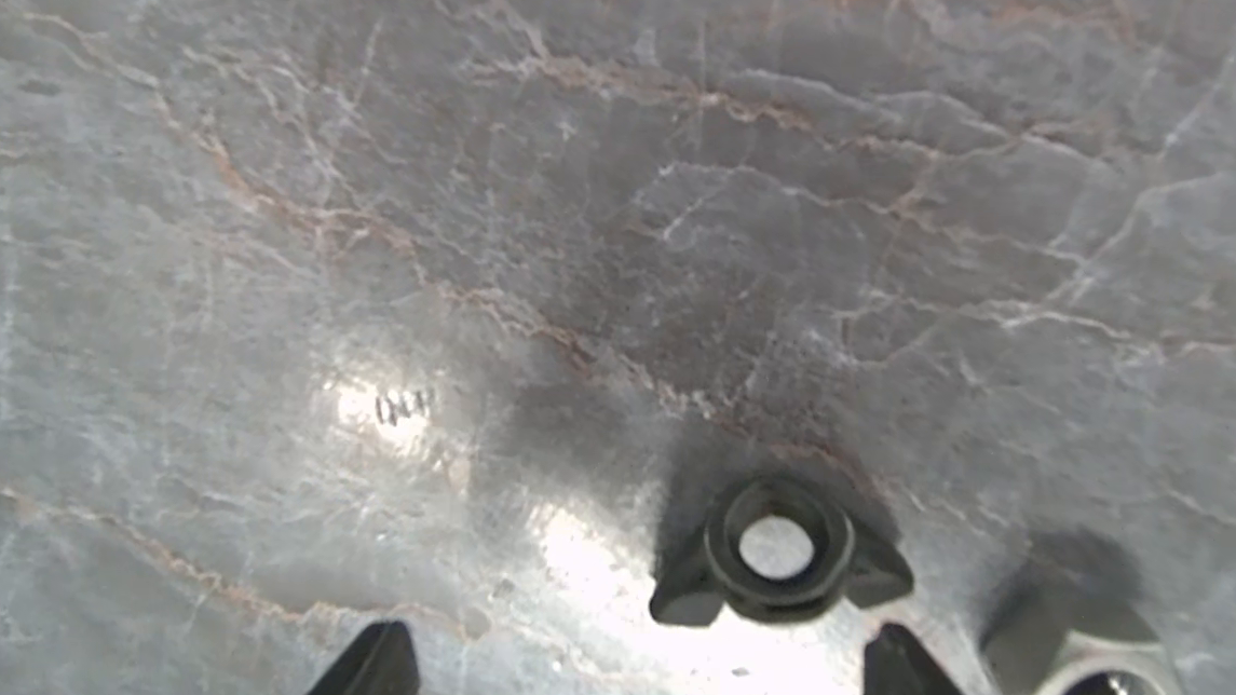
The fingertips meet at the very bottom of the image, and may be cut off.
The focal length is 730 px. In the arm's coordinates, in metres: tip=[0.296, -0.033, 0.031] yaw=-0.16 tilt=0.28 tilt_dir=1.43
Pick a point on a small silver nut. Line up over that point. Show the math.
Small silver nut: at (1081, 664)
Spot straight below the gripper: (627, 567)
Error right in the picture ≈ 0.066 m
Error up in the picture ≈ -0.005 m
Picture right, in the arm's axes = (cos(yaw), sin(yaw)) = (cos(-0.16), sin(-0.16)) = (0.987, -0.159)
Picture up, in the arm's axes = (-sin(yaw), cos(yaw)) = (0.159, 0.987)
Move = error right × picture right + error up × picture up = 0.066 × (0.987, -0.159) + (-0.005) × (0.159, 0.987) = (0.064, -0.015) m
Goal = tip + move = (0.296, -0.033) + (0.064, -0.015) = (0.360, -0.048) m
Length of the move = √(0.064² + (-0.015)²) = 0.066 m
Lined up already (within 0.02 m)? 0.066 ≥ 0.02, so no
